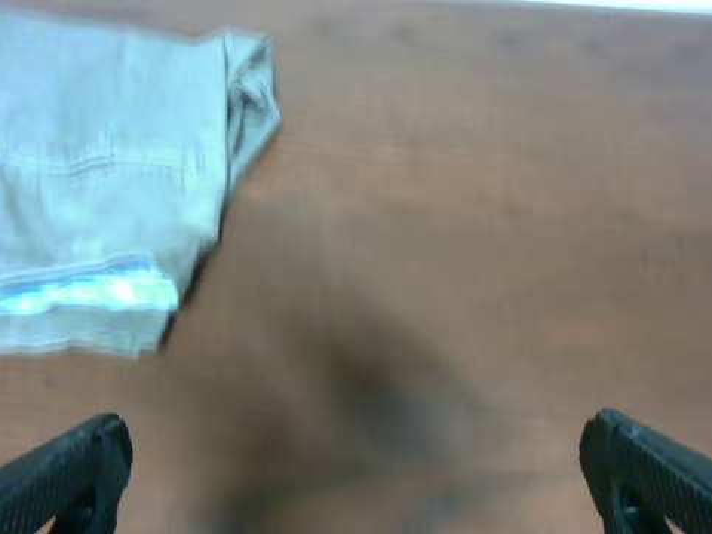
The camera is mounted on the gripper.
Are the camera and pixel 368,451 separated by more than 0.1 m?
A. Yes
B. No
A
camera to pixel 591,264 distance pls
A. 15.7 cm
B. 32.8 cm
B
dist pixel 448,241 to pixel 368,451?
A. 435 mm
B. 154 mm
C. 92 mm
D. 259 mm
B
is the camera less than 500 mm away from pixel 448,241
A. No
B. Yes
B
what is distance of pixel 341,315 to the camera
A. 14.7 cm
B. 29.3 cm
B
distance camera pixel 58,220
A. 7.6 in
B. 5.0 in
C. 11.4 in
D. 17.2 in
C
